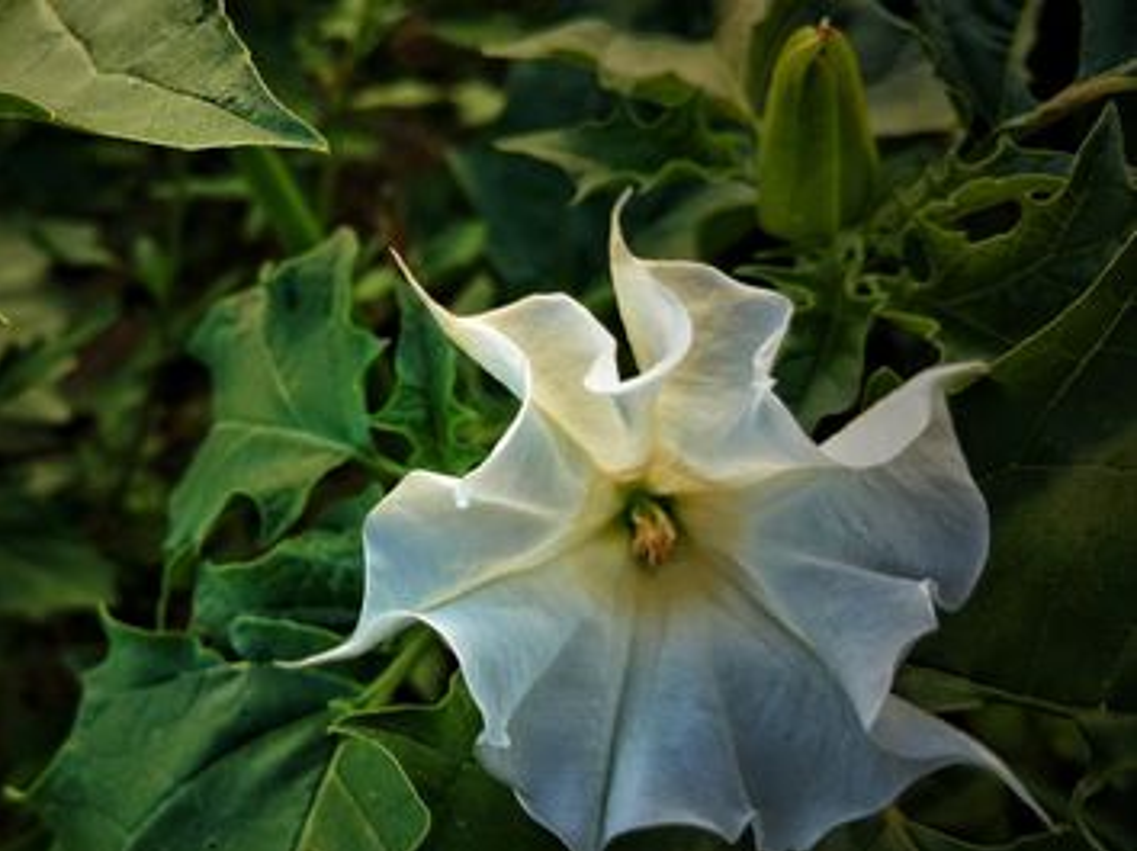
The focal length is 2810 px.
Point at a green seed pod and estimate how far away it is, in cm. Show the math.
Pixel: (814, 139)
Edge pixels: (810, 239), (820, 24)
Size in pixels = sqrt((820 - 810)**2 + (239 - 24)**2) = 215 px
Actual size ~ 3.0 cm
Depth = focal length * actual size / size in pixels = 2810 * 3.0 / 215 = 39.2 cm
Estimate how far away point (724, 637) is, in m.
0.35
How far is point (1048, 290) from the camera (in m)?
0.37
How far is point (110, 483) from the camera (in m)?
0.58
